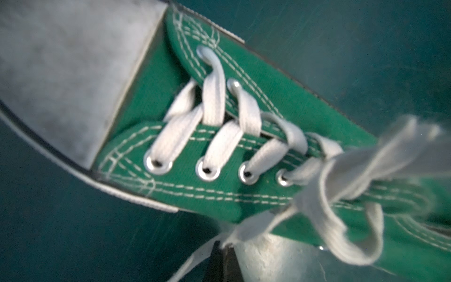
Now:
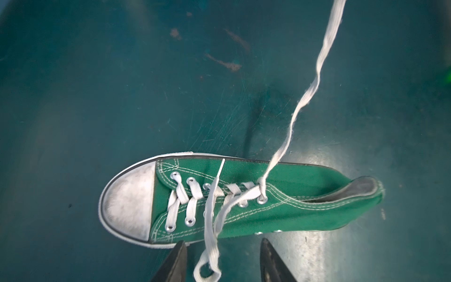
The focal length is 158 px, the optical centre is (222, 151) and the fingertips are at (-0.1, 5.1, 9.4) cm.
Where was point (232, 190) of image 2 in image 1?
[326, 152]
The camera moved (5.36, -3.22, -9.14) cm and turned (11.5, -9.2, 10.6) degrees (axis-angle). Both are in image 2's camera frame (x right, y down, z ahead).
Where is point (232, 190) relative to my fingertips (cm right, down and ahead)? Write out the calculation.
Match in image 1: (326, 152)
Lens distortion: small
With the camera's turn undone = (326, 152) rotated by (-11.5, 9.2, -10.6) degrees = (370, 162)
Shift in x = 370 − 232 = 138 px
Pixels from centre = 370 − 222 = 148 px
Depth = (focal length × move right − pixels from centre × move ahead) / shift = (158 × 5.36 − 148 × (-9.14)) / 138 = (846.88 − (-1352.72)) / 138 = 2199.6 / 138 = 15.9 cm
Right of the camera ≈ 1.0 cm
Down from the camera ≈ 3.7 cm
Offset = (right, down, depth) − fingertips = (1.0, 3.7, 15.9) − (-0.1, 5.1, 9.4) = (1.1, -1.4, 6.5) cm
Between the fingers? no
